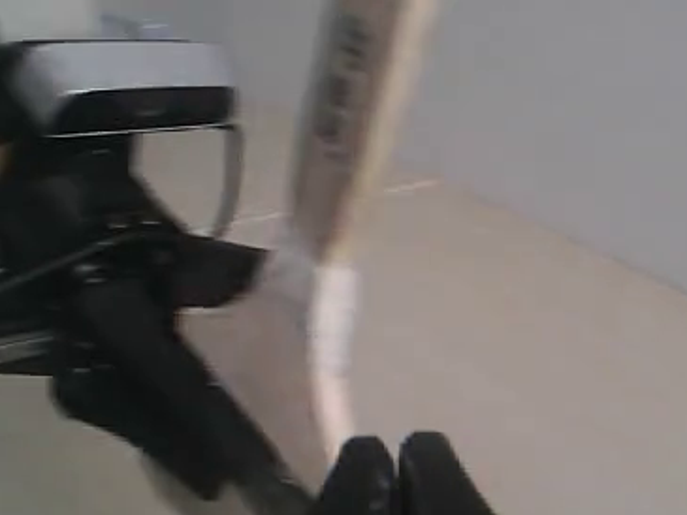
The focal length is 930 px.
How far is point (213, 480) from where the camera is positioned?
32.8 centimetres

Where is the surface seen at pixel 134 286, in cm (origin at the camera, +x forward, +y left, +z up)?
(36.2, 8.0, -1.1)

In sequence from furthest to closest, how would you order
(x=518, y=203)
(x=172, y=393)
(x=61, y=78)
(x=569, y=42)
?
(x=518, y=203)
(x=569, y=42)
(x=61, y=78)
(x=172, y=393)

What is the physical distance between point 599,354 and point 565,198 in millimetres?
233

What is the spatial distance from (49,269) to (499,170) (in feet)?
2.12

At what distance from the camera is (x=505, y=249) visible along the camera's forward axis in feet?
2.77

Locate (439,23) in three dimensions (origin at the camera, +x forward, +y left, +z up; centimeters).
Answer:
(96.4, -10.0, 24.5)

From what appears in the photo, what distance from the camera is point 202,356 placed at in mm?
348

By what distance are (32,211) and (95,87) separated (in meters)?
0.06

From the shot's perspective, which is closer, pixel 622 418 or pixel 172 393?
pixel 172 393

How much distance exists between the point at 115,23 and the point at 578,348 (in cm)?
117.1

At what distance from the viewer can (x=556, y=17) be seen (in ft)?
2.63

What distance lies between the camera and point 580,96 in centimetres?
80.1

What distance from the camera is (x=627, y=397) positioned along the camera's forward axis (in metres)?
0.60

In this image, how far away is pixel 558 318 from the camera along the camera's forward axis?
2.343 feet

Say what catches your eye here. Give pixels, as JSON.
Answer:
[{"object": "brush handle", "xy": [362, 36]}]

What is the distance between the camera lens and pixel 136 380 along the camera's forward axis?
0.34 m

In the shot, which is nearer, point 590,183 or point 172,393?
point 172,393
